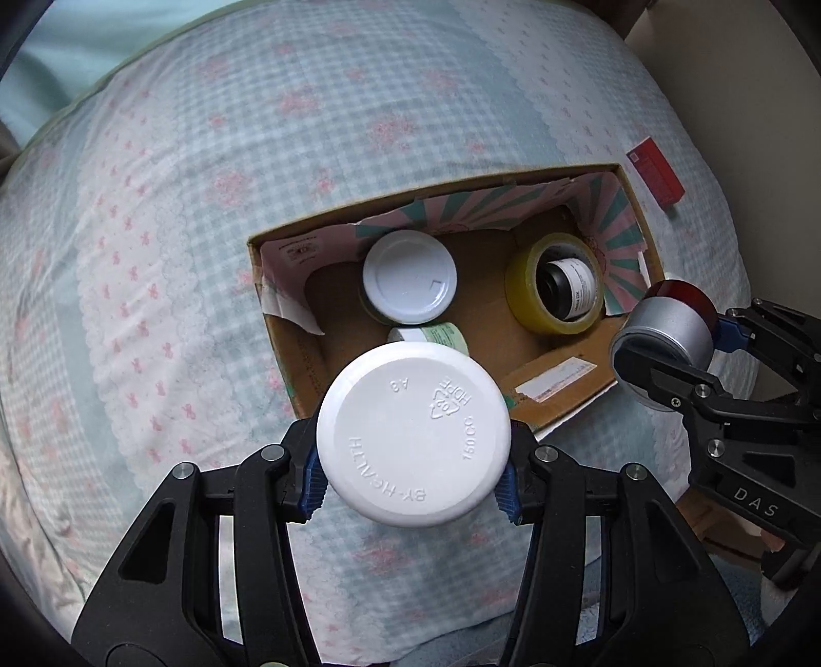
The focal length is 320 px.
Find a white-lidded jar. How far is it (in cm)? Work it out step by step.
Position in the image: (409, 272)
Edges: (362, 277), (456, 277)
Size in the image = 456 - 362 = 94 px
Real size: about 6.7 cm
Distance from the camera = focal length * real size / size in the image = 320 * 6.7 / 94 = 22.8 cm
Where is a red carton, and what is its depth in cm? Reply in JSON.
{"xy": [648, 160], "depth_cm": 31.6}
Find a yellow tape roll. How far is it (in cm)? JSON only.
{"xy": [526, 304], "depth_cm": 25.9}
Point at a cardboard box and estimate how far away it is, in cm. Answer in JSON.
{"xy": [514, 355], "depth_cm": 28.1}
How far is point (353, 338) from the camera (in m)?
0.255
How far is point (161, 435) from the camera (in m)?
0.215
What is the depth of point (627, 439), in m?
0.298
